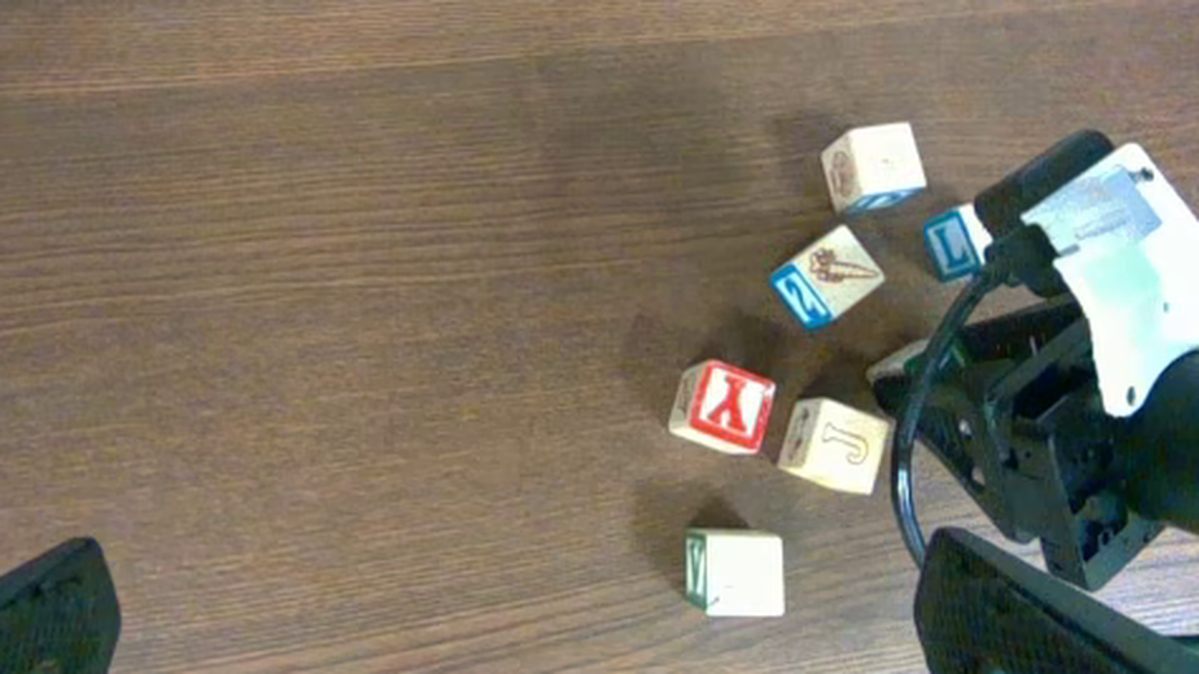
Between the pale cube at <735, 556> and the blue-marked cube at <955, 233>, which has the larger pixel column number, counting from the image's left edge: the blue-marked cube at <955, 233> or the pale cube at <735, 556>?
the blue-marked cube

Is pulling the blue-marked cube at <955, 233> to the left in the photo a way to move it away from the red-lettered cube at <725, 397>?
no

Ranking the objects by how close they appear to the image's bottom edge, closest first, does the blue-marked cube at <955, 233> rank above the red-lettered cube at <725, 397>?
no

In image coordinates where y increases downward, which object has the bigger y value: the pale cube at <735, 556> or the red-lettered cube at <725, 397>?
the pale cube

